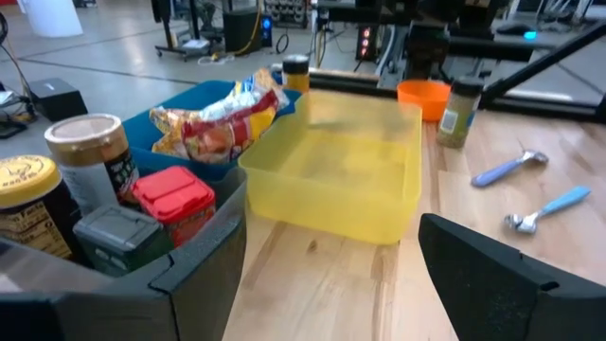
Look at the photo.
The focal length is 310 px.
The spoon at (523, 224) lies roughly 320 mm from the fingertips.
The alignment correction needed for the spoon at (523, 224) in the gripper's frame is 227 mm right and 109 mm down.
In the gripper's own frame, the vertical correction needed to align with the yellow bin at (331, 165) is 84 mm down.
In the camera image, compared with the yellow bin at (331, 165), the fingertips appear lower.
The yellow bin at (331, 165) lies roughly 336 mm from the fingertips.
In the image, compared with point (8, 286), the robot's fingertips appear higher.
